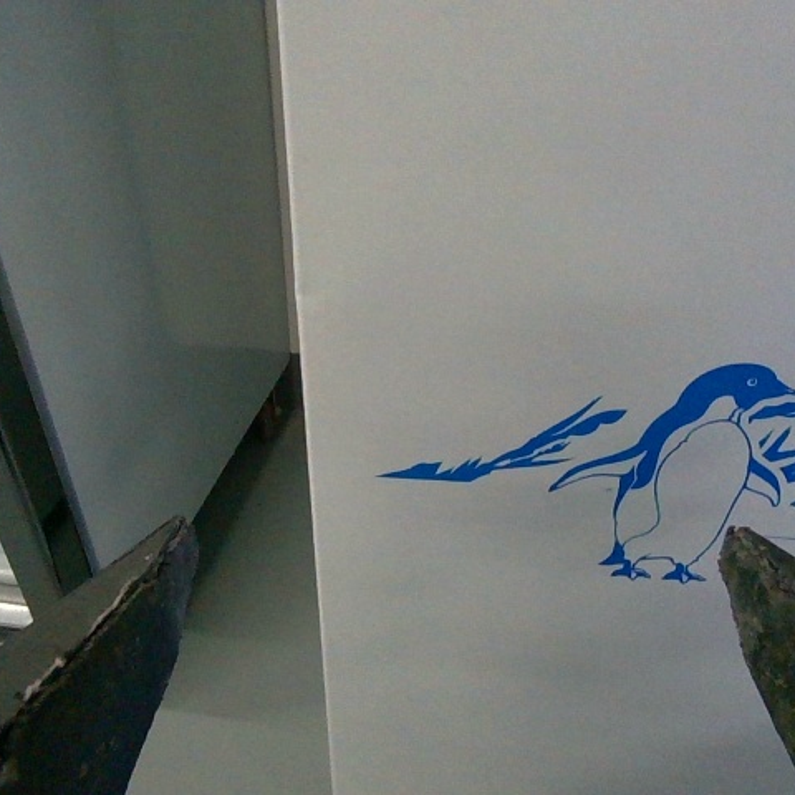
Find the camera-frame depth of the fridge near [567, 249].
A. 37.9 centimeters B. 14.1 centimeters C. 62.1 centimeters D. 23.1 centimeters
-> D.
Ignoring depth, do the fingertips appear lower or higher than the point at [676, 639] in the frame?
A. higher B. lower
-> A.
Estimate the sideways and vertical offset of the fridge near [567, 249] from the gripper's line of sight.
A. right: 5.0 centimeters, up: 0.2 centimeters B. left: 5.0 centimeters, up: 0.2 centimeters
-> A.
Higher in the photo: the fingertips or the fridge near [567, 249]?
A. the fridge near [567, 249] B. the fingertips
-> A.
